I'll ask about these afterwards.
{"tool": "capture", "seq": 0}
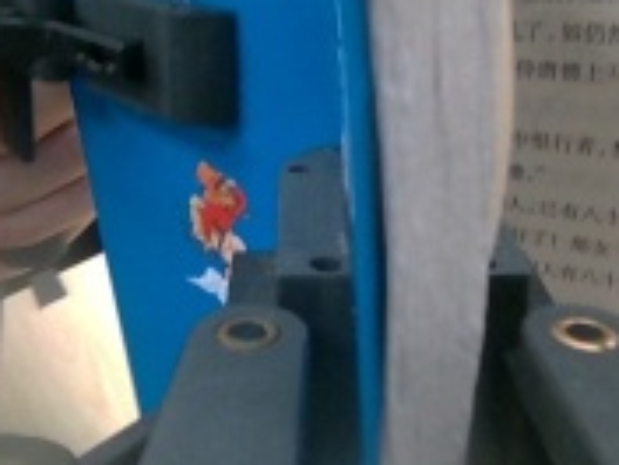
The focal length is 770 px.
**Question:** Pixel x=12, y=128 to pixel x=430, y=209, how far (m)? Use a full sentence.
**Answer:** In the real scene, pixel x=12, y=128 and pixel x=430, y=209 are separated by 0.155 m, point to point.

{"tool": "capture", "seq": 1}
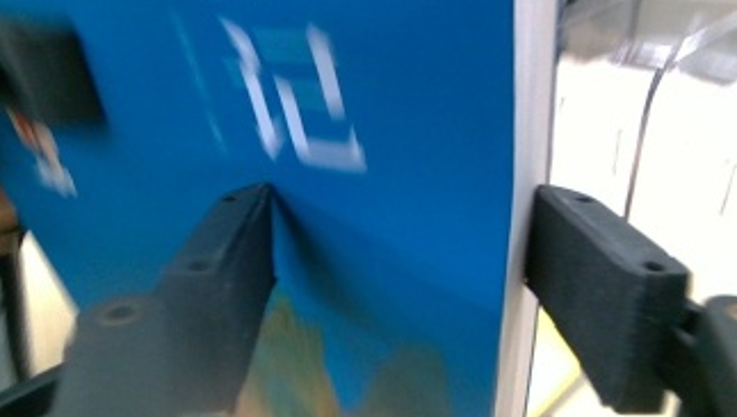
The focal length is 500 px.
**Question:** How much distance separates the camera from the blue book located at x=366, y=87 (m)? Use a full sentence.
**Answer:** From the viewpoint of this photo, the blue book located at x=366, y=87 is 0.087 m away.

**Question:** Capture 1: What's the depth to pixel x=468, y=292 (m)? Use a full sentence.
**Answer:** The camera depth at pixel x=468, y=292 is 0.099 m.

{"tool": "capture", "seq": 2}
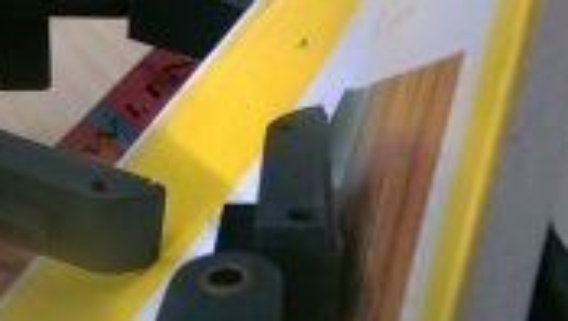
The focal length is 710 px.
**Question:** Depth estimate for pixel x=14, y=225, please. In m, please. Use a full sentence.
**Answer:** Pixel x=14, y=225 sits 0.135 m from the camera.

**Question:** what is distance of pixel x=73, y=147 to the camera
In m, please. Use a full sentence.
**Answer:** Pixel x=73, y=147 lies at roughly 0.222 m from the camera.

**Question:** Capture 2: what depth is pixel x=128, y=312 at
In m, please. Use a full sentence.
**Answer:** Seen from the camera, pixel x=128, y=312 lies at a depth of 0.141 m.

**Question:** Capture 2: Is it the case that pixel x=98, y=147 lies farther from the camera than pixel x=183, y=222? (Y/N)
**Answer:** Y.

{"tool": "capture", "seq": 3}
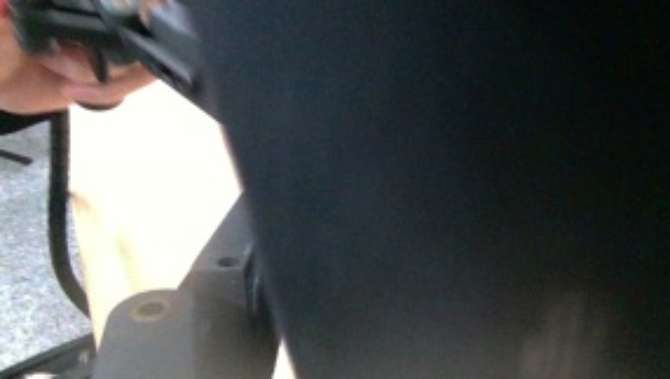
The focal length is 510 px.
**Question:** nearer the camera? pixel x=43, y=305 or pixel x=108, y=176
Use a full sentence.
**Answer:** In the depth comparison of pixel x=43, y=305 and pixel x=108, y=176, the closer one is pixel x=108, y=176.

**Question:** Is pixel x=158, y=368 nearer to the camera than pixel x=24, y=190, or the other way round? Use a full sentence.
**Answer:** Of pixel x=24, y=190 and pixel x=158, y=368, the camera is closer to pixel x=158, y=368.

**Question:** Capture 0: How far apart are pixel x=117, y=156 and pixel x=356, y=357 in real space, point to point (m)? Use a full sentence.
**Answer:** As the crow flies, pixel x=117, y=156 to pixel x=356, y=357 is 0.126 m.

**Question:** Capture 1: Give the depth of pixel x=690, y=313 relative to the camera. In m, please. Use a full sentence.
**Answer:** Pixel x=690, y=313 is at a depth of 0.071 m.

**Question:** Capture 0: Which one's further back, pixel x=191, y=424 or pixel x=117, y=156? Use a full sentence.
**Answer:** Comparing pixel x=117, y=156 and pixel x=191, y=424, the more distant object is pixel x=117, y=156.

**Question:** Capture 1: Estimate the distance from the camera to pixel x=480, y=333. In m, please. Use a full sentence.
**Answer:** The depth of pixel x=480, y=333 is 0.103 m.

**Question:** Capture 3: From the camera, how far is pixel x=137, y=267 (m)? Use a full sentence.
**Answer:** The camera is separated from pixel x=137, y=267 by 0.274 m.

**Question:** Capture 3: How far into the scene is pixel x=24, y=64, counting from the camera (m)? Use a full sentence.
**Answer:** Pixel x=24, y=64 sits 0.233 m from the camera.

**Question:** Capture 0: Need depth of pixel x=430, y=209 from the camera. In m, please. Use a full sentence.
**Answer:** The camera is separated from pixel x=430, y=209 by 0.073 m.

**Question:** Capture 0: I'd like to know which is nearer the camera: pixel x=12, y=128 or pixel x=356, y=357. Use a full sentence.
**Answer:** Between pixel x=12, y=128 and pixel x=356, y=357, the one that comes first in depth is pixel x=356, y=357.

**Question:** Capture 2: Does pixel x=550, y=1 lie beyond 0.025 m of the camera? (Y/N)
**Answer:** Y.

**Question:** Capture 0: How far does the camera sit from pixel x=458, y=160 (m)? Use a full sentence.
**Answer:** The camera sees pixel x=458, y=160 at a depth of 0.072 m.

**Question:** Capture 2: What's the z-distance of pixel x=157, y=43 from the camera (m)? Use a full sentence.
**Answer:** From where the picture was taken, pixel x=157, y=43 is about 0.199 m away.

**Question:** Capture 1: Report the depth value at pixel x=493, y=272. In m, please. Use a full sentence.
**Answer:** The picture puts pixel x=493, y=272 at a depth of 0.094 m.

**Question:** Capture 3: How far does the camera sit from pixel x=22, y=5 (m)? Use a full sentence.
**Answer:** The picture puts pixel x=22, y=5 at a depth of 0.144 m.

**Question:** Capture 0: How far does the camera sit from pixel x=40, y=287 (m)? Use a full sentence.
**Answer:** The distance from the camera to pixel x=40, y=287 is 0.576 m.

